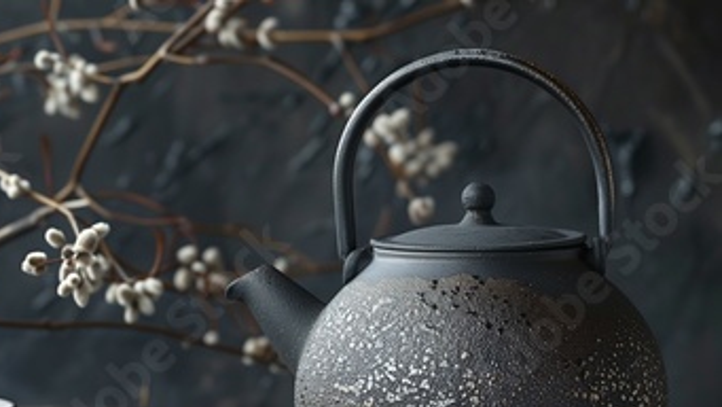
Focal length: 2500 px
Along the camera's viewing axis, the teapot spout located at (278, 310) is 103.5 centimeters out.
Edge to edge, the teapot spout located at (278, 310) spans 2.4 centimeters.
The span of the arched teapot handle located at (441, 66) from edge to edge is 10.6 centimeters.
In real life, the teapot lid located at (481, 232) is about 8.3 centimeters long.
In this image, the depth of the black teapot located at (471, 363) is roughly 95.2 centimeters.
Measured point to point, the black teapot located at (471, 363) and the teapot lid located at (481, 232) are 6.2 centimeters apart.
